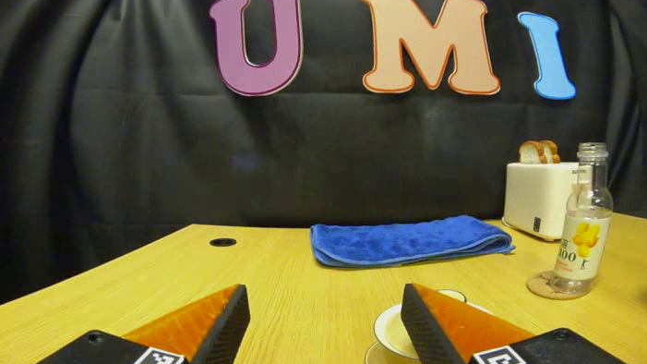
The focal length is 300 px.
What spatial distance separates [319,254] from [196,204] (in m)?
0.384

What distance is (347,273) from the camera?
0.414m

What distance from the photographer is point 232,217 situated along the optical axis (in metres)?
0.682

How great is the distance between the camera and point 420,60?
57.1cm

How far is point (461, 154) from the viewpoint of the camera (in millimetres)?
615

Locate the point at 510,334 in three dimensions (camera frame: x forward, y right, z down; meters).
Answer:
(0.082, 0.071, 0.068)

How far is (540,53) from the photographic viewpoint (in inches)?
20.88

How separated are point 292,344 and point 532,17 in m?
0.926

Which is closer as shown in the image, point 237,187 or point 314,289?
point 314,289

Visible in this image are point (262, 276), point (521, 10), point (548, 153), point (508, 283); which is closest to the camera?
point (508, 283)

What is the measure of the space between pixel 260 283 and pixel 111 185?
1.643ft

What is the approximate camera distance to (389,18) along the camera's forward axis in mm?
558

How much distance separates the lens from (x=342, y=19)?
575 millimetres

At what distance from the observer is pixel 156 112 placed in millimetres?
623

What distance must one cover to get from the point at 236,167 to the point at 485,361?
2.148 feet

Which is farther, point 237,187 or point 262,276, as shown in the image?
point 237,187

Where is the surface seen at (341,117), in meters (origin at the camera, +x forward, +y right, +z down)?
(0.620, 0.038, -0.156)

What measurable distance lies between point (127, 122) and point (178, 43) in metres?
0.257

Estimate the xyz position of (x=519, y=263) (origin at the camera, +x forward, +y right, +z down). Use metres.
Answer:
(0.367, 0.299, 0.148)

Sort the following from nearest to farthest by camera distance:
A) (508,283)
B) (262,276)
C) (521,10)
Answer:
(508,283) < (262,276) < (521,10)

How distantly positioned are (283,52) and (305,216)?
418 millimetres

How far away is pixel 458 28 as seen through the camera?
0.549m

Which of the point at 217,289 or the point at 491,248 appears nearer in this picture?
the point at 217,289
